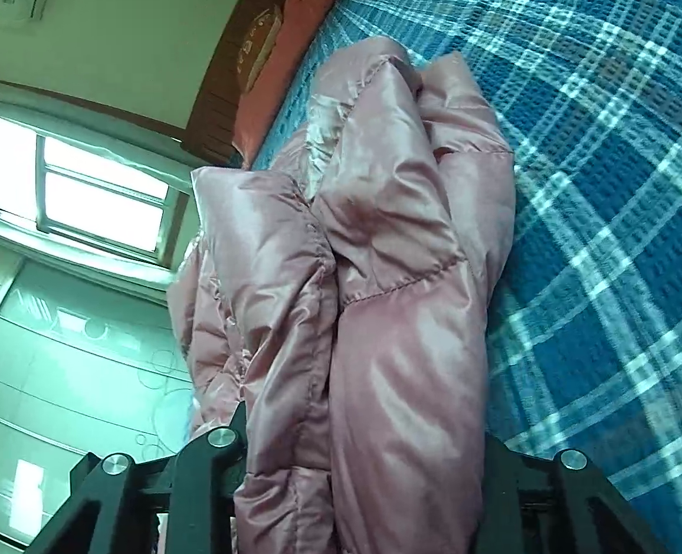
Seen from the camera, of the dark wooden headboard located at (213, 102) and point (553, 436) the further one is the dark wooden headboard located at (213, 102).
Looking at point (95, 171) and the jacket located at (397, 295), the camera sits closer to the jacket located at (397, 295).
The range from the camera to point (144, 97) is 1827 mm.
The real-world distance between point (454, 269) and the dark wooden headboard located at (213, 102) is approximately 2124 mm.
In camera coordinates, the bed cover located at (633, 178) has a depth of 78 mm.
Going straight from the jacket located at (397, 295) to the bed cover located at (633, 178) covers 80 mm.
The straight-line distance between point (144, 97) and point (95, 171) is 817 mm.
